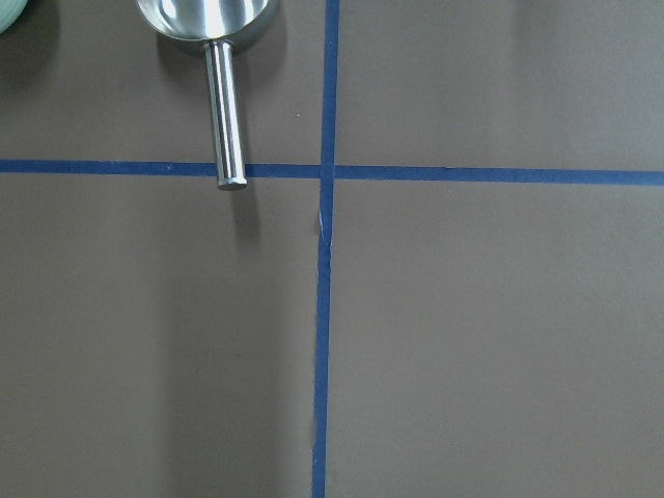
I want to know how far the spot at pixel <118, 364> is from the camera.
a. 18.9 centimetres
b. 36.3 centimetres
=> b
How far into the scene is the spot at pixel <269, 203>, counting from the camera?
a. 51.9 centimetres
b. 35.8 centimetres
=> b
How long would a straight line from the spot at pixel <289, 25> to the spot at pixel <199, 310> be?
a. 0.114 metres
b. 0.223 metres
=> b
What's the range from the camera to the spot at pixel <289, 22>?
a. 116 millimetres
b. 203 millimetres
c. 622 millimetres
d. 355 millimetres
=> d
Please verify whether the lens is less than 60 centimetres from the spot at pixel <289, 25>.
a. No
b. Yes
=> b
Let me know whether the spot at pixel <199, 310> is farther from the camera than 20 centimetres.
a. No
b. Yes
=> b
